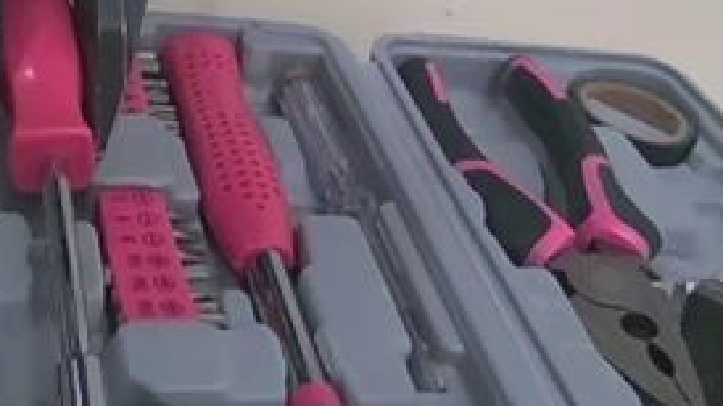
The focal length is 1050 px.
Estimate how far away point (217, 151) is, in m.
0.267
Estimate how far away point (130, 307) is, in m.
0.221
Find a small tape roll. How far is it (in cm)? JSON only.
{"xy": [653, 119], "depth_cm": 35.3}
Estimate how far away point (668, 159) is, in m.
0.332
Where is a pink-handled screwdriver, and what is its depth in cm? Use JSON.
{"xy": [246, 212], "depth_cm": 25.1}
